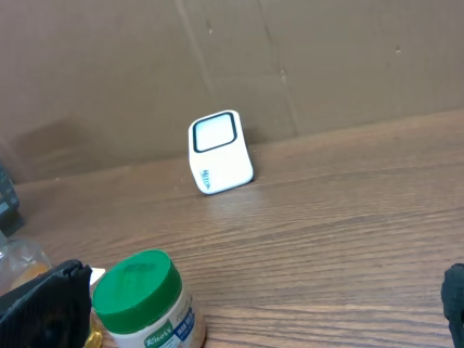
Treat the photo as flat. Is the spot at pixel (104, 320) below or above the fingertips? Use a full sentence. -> In the photo, the spot at pixel (104, 320) is below the fingertips.
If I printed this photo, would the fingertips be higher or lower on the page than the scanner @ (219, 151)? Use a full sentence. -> In the photo, the fingertips appear lower than the scanner @ (219, 151).
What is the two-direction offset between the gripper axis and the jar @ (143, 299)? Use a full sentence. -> To aim the arm at the jar @ (143, 299), jog it 9.7 cm left and 13.4 cm down.
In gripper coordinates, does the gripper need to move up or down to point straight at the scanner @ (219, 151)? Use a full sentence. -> In the end effector's frame, pointing straight at the scanner @ (219, 151) requires the gripper to move down.
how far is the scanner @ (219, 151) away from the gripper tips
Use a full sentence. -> From the fingertips, the distance to the scanner @ (219, 151) comes to 44.6 cm.
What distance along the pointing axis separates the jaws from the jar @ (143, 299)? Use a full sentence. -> Along the tool axis, the jar @ (143, 299) sits beyond the tool tip by 11.5 cm.
